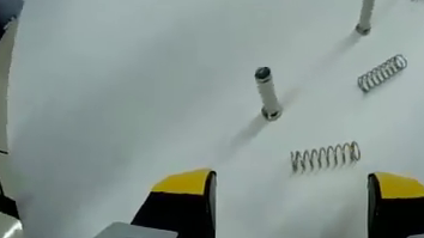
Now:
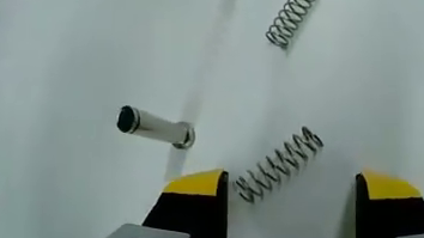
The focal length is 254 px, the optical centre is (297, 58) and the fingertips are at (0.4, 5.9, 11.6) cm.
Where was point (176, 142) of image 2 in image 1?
[266, 112]
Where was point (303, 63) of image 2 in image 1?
[372, 107]
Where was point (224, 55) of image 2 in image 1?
[325, 78]
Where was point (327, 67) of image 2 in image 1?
[386, 116]
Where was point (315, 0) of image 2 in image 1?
[398, 73]
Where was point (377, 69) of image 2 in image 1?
[417, 134]
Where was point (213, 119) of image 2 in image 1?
[299, 112]
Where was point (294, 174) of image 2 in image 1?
[333, 166]
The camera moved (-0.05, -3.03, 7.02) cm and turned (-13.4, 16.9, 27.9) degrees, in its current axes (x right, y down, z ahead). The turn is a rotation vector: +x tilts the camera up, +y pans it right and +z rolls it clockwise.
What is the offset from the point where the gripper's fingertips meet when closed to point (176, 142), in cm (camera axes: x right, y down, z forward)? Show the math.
Same point in image 1: (266, 112)
Lens distortion: too large to triangulate
Depth ≈ 12.6 cm
Right of the camera ≈ -6.8 cm
Down from the camera ≈ 4.7 cm
Offset = (right, down, depth) - fingertips = (-6.8, 4.7, 12.6) - (0.4, 5.9, 11.6) = (-7.2, -1.2, 1.0) cm
Would closing now pinch that exact spot? no
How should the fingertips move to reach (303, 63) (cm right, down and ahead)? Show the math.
Same point in image 1: (372, 107)
Lens distortion: small
Corrected for the turn = (372, 107) rotated by (13.4, -16.9, -27.9) degrees = (297, 27)
Parallax in y = 27 - 63 = -36 px
Pixels from centre = 27 - 58 = -31 px
Depth = (focal length · move down - pixels from centre · move ahead) / parallax = (254 · (-3.03) - (-31) · 7.02) / (-36) = (-769.62 - (-217.62)) / (-36) = -552 / (-36) = 15.3 cm
Right of the camera = (x - centre x) · depth / focal length = (303 - 297) · 15.3 / 254 = 0.4 cm
Down from the camera = (y - centre y) · depth / focal length = (63 - 58) · 15.3 / 254 = 0.3 cm
Offset = (right, down, depth) - fingertips = (0.4, 0.3, 15.3) - (0.4, 5.9, 11.6) = (0.0, -5.6, 3.7) cm
Would closing now pinch that exact spot? no
